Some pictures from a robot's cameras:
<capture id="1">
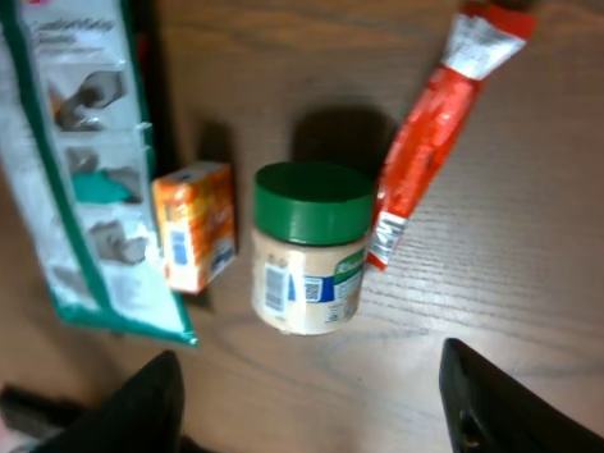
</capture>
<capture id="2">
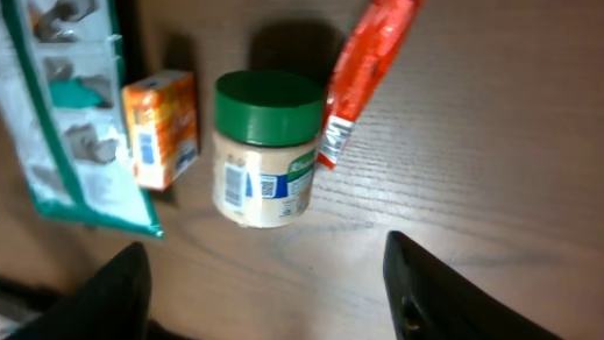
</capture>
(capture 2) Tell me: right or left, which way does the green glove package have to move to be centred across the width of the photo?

right

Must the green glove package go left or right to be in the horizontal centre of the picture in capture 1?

right

